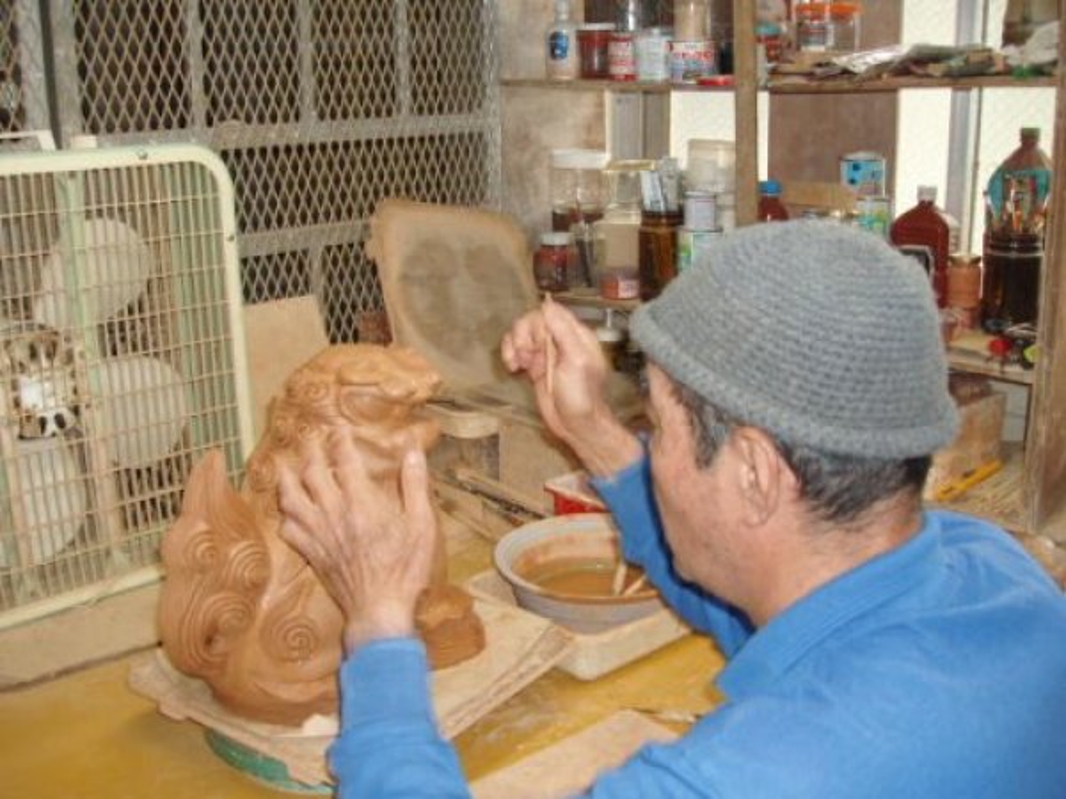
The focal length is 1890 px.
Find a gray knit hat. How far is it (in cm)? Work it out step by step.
Pixel: (809, 338)
Opposite edges: (663, 292), (954, 409)
Apparent span = √((954 - 663)² + (409 - 292)²) = 314 px
True span ≈ 23.6 cm
Distance = focal length · true span / apparent span = 1890 · 23.6 / 314 = 142.1 cm
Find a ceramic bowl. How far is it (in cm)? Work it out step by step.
Pixel: (571, 549)
Opposite edges: (505, 537), (649, 615)
Apparent span = √((649 - 505)² + (615 - 537)²) = 164 px
True span ≈ 19.0 cm
Distance = focal length · true span / apparent span = 1890 · 19.0 / 164 = 219.0 cm
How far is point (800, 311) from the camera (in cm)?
140.1
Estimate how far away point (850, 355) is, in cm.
140.1
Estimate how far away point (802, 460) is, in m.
1.433
